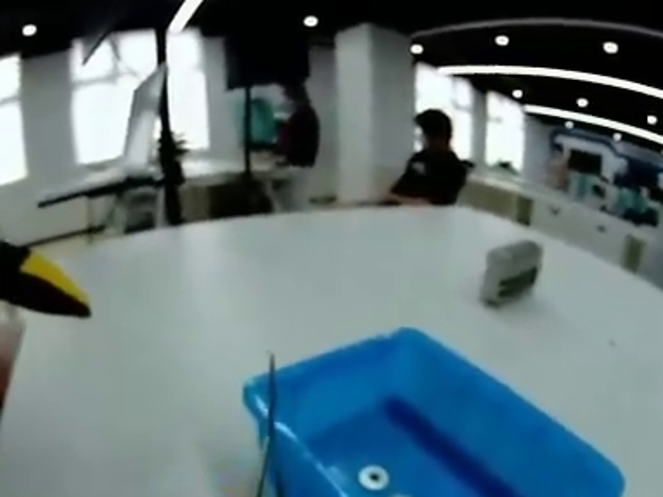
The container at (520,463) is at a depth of 16 centimetres.
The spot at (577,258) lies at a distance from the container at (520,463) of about 74 centimetres.
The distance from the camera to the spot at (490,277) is 41 centimetres.
